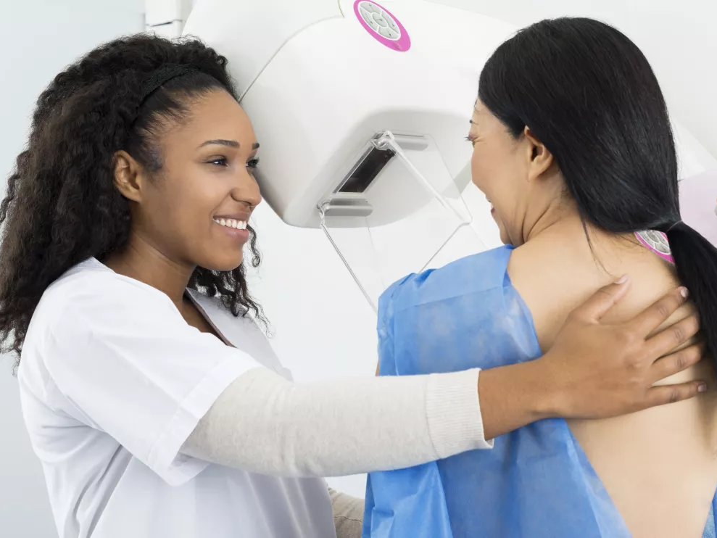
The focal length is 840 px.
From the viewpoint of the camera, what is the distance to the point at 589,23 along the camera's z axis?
0.97m

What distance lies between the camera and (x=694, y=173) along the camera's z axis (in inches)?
65.1

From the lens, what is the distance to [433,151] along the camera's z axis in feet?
4.84

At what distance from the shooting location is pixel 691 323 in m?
0.88

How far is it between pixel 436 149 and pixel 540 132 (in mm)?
543

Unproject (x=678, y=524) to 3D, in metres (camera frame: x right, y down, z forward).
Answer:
(0.36, 0.29, 0.92)

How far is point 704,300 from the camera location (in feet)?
2.90

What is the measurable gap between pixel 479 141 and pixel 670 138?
0.75 feet

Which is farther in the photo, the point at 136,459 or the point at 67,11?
the point at 67,11

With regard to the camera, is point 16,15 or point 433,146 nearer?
point 433,146

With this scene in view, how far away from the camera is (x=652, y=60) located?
1.95 m

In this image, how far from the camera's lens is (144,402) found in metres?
1.00

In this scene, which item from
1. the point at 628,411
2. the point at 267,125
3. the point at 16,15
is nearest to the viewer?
the point at 628,411

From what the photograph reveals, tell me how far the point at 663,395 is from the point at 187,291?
887mm

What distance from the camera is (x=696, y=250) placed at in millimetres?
923

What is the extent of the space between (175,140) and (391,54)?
0.38 meters

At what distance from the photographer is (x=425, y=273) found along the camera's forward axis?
989 millimetres

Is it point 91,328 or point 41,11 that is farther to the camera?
point 41,11

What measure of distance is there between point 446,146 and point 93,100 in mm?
587

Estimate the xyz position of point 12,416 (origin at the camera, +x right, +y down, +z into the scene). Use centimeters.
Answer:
(-102, 43, 256)

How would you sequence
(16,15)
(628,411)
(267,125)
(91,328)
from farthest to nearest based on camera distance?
(16,15)
(267,125)
(91,328)
(628,411)

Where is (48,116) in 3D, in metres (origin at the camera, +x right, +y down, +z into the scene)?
(-0.49, -0.24, 1.37)

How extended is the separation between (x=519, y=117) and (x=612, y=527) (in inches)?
18.4
